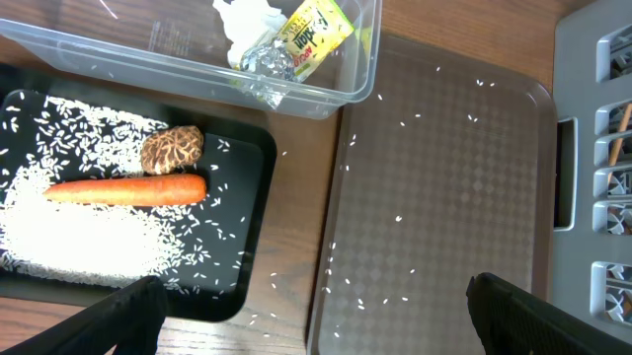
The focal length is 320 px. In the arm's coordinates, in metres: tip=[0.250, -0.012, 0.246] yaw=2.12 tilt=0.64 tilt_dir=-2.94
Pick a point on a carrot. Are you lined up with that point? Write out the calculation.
Carrot: at (168, 190)
Going straight down, the gripper lands at: (258, 241)
Error right in the picture ~ -0.087 m
Error up in the picture ~ 0.048 m
Picture right, in the arm's axes = (cos(yaw), sin(yaw)) = (cos(2.12), sin(2.12)) = (-0.522, 0.853)
Picture up, in the arm's axes = (-sin(yaw), cos(yaw)) = (-0.853, -0.522)
Move = error right * picture right + error up * picture up = -0.087 * (-0.522, 0.853) + 0.048 * (-0.853, -0.522) = (0.004, -0.099) m
Goal = tip + move = (0.250, -0.012) + (0.004, -0.099) = (0.254, -0.111) m
Length of the move = sqrt(0.004**2 + (-0.099)**2) = 0.099 m
Lined up (within 0.02 m)? 0.099 >= 0.02, so no
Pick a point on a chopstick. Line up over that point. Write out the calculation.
Chopstick: at (617, 148)
Going straight down, the gripper lands at: (258, 241)
Error right in the picture ~ 0.399 m
Error up in the picture ~ 0.110 m
Picture right, in the arm's axes = (cos(yaw), sin(yaw)) = (cos(2.12), sin(2.12)) = (-0.522, 0.853)
Picture up, in the arm's axes = (-sin(yaw), cos(yaw)) = (-0.853, -0.522)
Move = error right * picture right + error up * picture up = 0.399 * (-0.522, 0.853) + 0.110 * (-0.853, -0.522) = (-0.302, 0.283) m
Goal = tip + move = (0.250, -0.012) + (-0.302, 0.283) = (-0.052, 0.271) m
Length of the move = sqrt((-0.302)**2 + 0.283**2) = 0.414 m
Lined up before the move (within 0.02 m)? 0.414 >= 0.02, so no
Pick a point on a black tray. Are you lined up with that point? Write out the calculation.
Black tray: at (247, 164)
Going straight down, the gripper lands at: (258, 241)
Error right in the picture ~ -0.015 m
Error up in the picture ~ 0.081 m
Picture right, in the arm's axes = (cos(yaw), sin(yaw)) = (cos(2.12), sin(2.12)) = (-0.522, 0.853)
Picture up, in the arm's axes = (-sin(yaw), cos(yaw)) = (-0.853, -0.522)
Move = error right * picture right + error up * picture up = -0.015 * (-0.522, 0.853) + 0.081 * (-0.853, -0.522) = (-0.061, -0.055) m
Goal = tip + move = (0.250, -0.012) + (-0.061, -0.055) = (0.189, -0.067) m
Length of the move = sqrt((-0.061)**2 + (-0.055)**2) = 0.082 m
Lined up (within 0.02 m)? 0.082 >= 0.02, so no
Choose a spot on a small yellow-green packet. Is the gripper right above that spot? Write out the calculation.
Small yellow-green packet: at (317, 29)
Going straight down, the gripper lands at: (258, 241)
Error right in the picture ~ 0.049 m
Error up in the picture ~ 0.221 m
Picture right, in the arm's axes = (cos(yaw), sin(yaw)) = (cos(2.12), sin(2.12)) = (-0.522, 0.853)
Picture up, in the arm's axes = (-sin(yaw), cos(yaw)) = (-0.853, -0.522)
Move = error right * picture right + error up * picture up = 0.049 * (-0.522, 0.853) + 0.221 * (-0.853, -0.522) = (-0.214, -0.074) m
Goal = tip + move = (0.250, -0.012) + (-0.214, -0.074) = (0.036, -0.086) m
Length of the move = sqrt((-0.214)**2 + (-0.074)**2) = 0.226 m
Lined up (within 0.02 m)? 0.226 >= 0.02, so no
